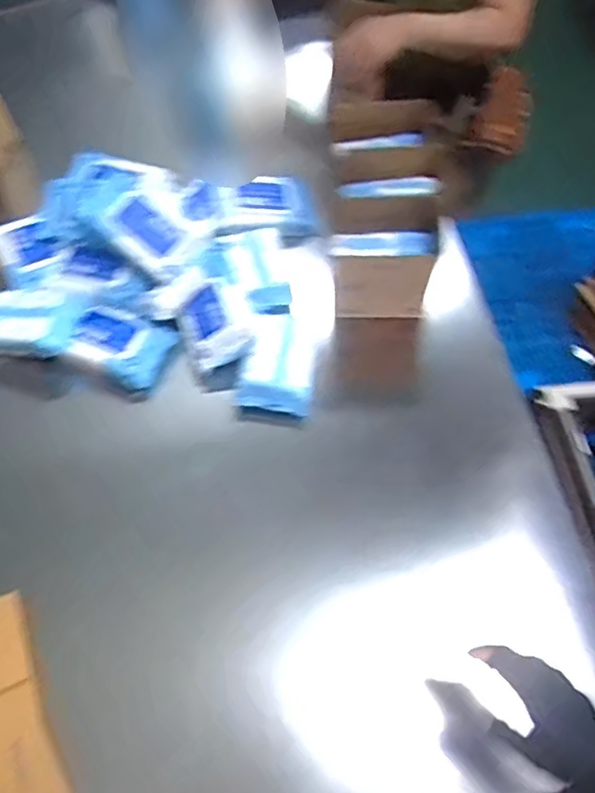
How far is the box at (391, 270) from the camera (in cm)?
89.3
